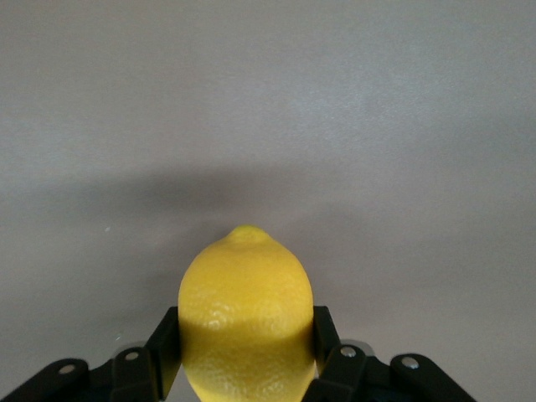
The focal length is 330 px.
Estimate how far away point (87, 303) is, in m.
0.240
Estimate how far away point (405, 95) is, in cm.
21.3
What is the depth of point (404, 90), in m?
0.212
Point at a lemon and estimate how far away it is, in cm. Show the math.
Location: (246, 295)
Edges: (178, 313), (312, 313)
Apparent size = 312 - 178 = 134 px
True size: about 5.9 cm
Distance = focal length * true size / apparent size = 330 * 5.9 / 134 = 14.5 cm
